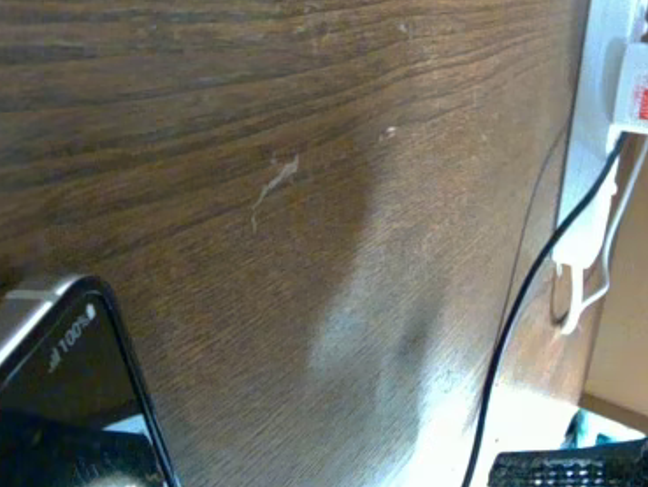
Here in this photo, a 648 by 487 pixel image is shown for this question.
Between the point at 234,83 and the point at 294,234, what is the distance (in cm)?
3.9

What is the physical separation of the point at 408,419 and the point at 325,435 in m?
0.064

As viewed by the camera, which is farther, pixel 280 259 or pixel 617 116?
pixel 617 116

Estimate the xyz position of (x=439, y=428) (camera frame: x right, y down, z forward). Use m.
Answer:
(0.055, 0.087, 0.261)

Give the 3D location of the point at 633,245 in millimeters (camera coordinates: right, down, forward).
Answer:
(426, 2, 746)

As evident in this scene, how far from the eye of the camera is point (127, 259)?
0.326 ft

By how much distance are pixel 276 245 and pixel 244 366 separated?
0.093ft

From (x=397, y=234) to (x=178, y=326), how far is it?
87 mm

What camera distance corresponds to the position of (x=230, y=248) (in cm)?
11.9

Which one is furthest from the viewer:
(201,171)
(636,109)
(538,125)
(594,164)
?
(594,164)

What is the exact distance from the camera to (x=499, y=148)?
0.243m

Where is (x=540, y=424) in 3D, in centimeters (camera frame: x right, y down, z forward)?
(20.7, 17.4, 52.4)

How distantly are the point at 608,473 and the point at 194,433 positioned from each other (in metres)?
0.184

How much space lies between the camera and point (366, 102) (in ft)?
0.489

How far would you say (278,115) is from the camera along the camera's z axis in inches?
4.82

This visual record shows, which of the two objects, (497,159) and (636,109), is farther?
(636,109)

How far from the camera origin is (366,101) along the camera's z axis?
14.9cm

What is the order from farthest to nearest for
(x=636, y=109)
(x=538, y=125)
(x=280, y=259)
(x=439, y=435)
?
(x=636, y=109) → (x=538, y=125) → (x=439, y=435) → (x=280, y=259)

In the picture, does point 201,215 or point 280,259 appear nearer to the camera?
point 201,215

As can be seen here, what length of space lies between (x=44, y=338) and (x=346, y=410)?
0.113m

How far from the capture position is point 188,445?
0.122 m

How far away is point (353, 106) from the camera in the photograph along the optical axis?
0.145 m

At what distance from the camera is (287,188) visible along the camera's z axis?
130mm
